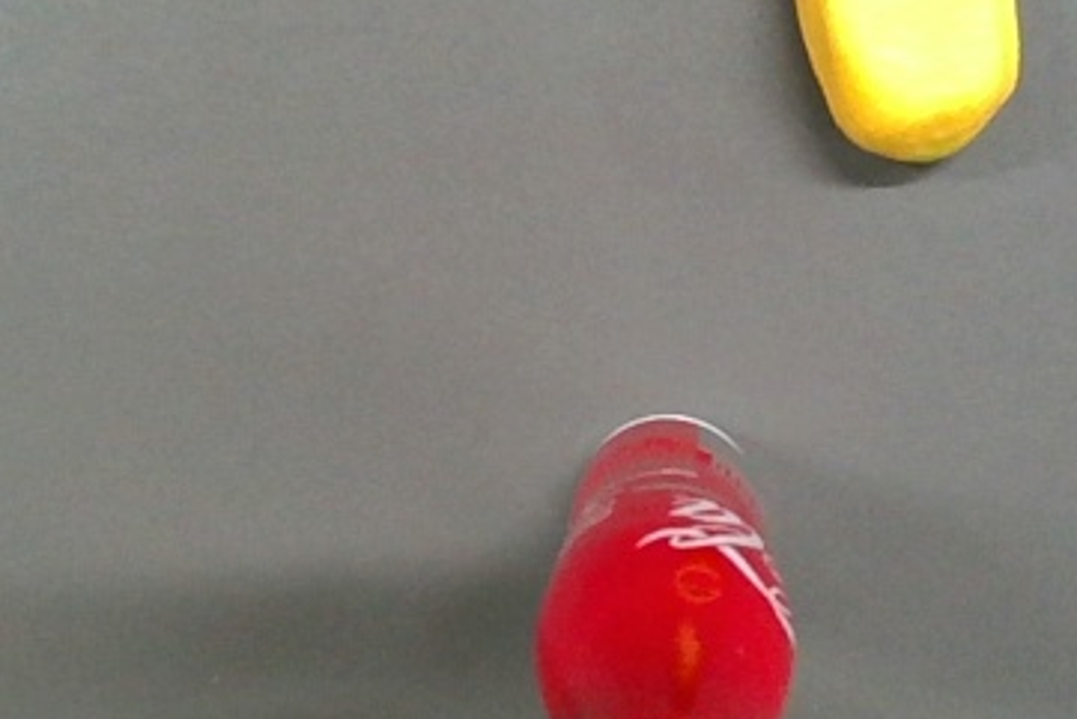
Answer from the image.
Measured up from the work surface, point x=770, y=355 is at 0.0 centimetres.
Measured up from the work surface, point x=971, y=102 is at 3.8 centimetres.
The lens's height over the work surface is 32.8 centimetres.
